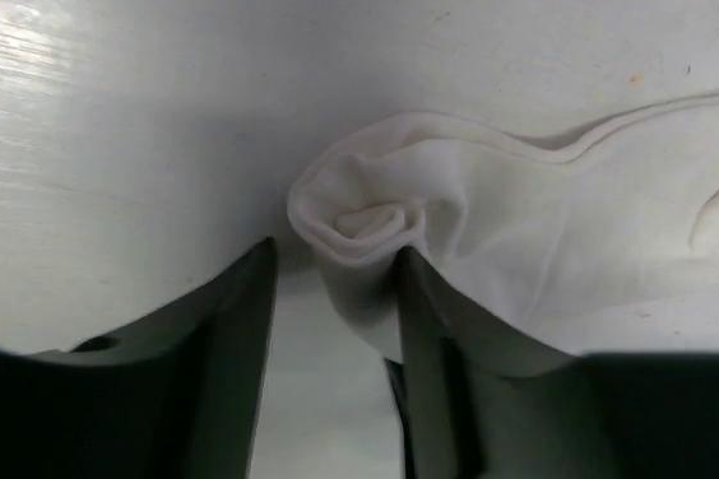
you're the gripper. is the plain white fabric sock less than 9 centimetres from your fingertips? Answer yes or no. no
